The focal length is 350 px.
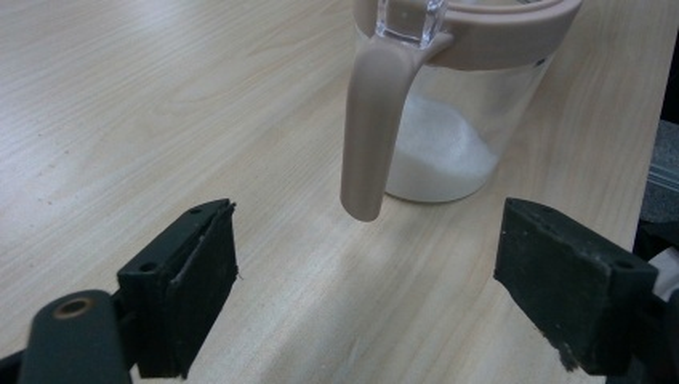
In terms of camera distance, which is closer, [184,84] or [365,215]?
[365,215]

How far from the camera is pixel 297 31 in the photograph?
28.8 centimetres

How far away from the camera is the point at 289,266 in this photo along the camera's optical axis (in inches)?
6.22

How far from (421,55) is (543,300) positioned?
0.073m

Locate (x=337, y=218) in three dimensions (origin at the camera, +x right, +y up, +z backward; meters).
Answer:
(-0.001, -0.013, -0.174)

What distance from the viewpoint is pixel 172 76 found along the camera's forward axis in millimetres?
246

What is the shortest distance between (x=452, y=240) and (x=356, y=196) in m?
0.061

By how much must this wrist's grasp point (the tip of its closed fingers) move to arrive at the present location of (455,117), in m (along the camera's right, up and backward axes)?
(0.037, 0.037, -0.025)

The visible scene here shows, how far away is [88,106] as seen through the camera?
0.223m

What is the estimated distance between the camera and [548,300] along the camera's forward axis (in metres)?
0.078

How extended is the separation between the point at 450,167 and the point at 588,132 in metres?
0.120

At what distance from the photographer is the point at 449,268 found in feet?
0.518

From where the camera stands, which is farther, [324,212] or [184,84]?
[184,84]

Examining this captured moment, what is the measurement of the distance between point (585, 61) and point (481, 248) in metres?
0.205

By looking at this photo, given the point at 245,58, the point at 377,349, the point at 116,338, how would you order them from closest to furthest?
the point at 116,338, the point at 377,349, the point at 245,58

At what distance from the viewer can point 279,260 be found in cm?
16.0

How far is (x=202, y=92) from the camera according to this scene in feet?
0.768

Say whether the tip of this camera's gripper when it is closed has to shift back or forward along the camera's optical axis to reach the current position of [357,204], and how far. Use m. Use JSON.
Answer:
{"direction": "forward", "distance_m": 0.024}

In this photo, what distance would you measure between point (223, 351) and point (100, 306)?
0.280ft

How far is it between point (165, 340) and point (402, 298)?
10.4cm

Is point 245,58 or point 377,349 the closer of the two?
point 377,349

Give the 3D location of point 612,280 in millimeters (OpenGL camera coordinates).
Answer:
(49, -16, -62)

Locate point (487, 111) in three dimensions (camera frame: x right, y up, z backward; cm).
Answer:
(5.9, 3.2, -13.8)

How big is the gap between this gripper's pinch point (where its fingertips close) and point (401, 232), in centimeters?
6.0

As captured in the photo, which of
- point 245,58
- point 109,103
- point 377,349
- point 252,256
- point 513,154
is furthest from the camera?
point 245,58

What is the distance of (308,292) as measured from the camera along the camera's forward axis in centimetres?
15.1

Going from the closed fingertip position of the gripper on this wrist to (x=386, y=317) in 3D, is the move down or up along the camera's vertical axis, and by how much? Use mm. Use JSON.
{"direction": "down", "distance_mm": 45}
